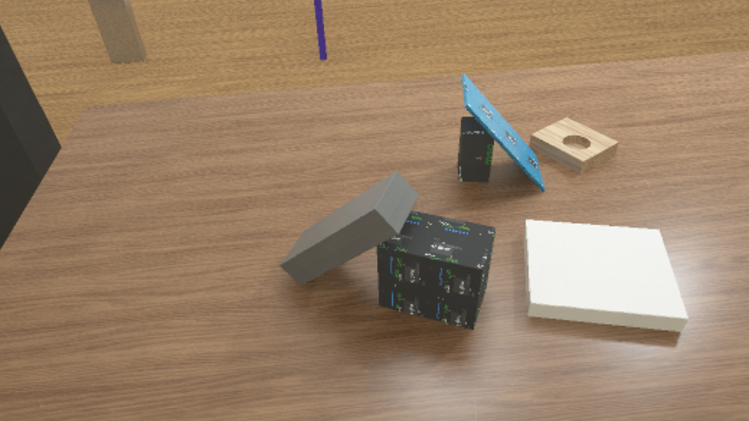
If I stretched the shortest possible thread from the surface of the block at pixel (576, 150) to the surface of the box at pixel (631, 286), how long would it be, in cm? 14.2 cm
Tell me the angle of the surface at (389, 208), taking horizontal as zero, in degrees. 47°
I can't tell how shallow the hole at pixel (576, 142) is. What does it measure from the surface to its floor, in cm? 1.4 cm
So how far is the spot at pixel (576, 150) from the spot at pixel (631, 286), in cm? 27.5 cm
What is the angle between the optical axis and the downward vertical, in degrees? 52°
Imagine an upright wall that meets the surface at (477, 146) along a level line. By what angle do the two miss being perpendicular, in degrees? 90°
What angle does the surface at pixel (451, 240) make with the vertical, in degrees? 90°
